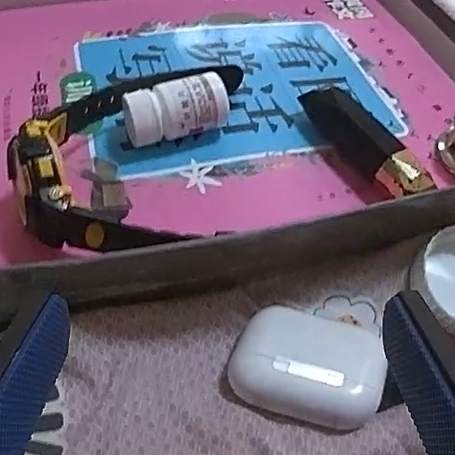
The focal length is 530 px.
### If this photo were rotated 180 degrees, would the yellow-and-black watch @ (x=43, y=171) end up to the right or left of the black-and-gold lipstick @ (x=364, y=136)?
Right

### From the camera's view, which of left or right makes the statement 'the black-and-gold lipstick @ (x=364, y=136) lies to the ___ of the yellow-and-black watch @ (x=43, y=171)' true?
Right

